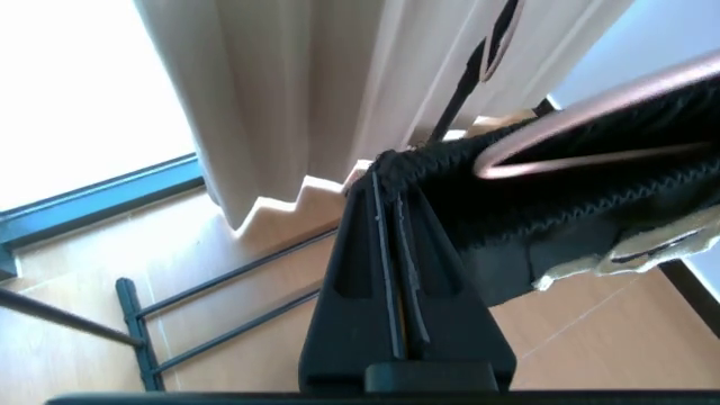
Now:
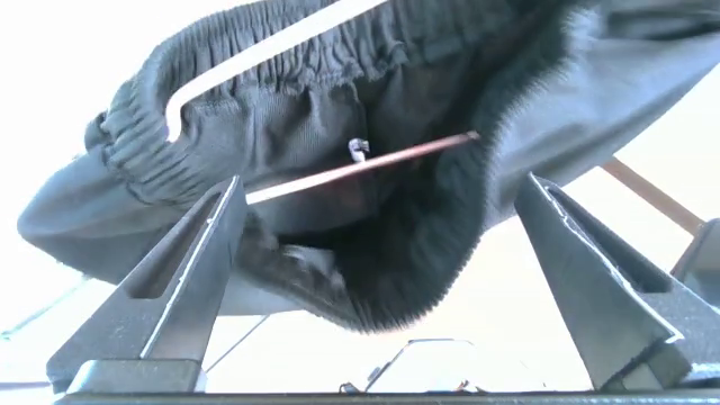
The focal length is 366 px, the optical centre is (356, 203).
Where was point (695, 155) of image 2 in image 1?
out of view
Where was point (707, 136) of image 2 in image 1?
out of view
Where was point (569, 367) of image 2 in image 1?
out of view
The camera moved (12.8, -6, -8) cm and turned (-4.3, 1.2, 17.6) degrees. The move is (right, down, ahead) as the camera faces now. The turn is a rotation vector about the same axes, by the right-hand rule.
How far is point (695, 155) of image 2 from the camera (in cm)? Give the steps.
Same point in image 1: out of view, so can't triangulate
Depth ≈ 116.4 cm
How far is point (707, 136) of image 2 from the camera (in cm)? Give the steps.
Same point in image 1: out of view, so can't triangulate
Depth ≈ 110.6 cm
